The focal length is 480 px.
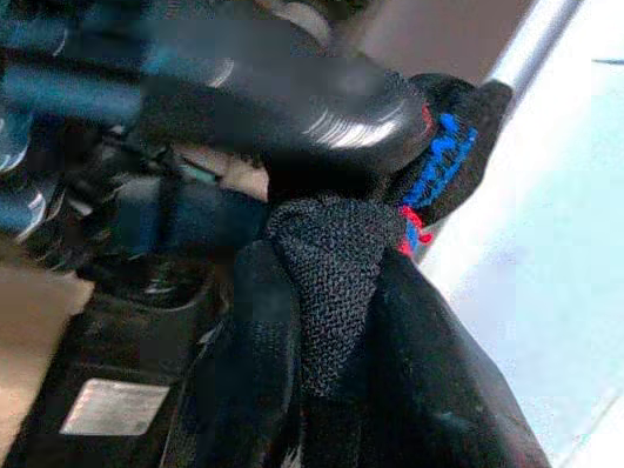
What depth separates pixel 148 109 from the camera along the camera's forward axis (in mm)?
77

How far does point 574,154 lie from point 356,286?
0.864 feet

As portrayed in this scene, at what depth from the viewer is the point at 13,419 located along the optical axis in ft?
0.993

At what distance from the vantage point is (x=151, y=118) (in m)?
0.078

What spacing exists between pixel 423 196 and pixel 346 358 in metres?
0.043

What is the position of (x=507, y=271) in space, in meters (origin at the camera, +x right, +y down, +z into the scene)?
(0.117, 0.022, 0.292)

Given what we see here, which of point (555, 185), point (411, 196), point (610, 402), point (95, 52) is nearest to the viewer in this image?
point (95, 52)

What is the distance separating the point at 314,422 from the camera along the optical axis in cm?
7.8

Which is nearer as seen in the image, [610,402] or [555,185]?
[610,402]

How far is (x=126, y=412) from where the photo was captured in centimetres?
34.6

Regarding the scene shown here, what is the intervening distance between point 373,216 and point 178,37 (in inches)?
1.75

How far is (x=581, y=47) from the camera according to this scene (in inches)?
11.66

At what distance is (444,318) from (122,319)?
29.6 centimetres

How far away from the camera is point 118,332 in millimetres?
322

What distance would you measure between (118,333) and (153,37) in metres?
0.288

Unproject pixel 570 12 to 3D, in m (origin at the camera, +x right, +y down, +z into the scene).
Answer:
(0.157, -0.135, 0.292)

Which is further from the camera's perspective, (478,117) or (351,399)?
(478,117)

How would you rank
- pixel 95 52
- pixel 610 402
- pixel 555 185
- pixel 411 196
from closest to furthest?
pixel 95 52
pixel 411 196
pixel 610 402
pixel 555 185

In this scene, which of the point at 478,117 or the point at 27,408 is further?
the point at 27,408

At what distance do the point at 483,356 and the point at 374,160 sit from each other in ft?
0.126

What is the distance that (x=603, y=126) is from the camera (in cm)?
28.1

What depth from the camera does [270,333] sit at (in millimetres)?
65

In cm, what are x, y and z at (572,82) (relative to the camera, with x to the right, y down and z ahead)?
(16.3, -9.5, 30.2)
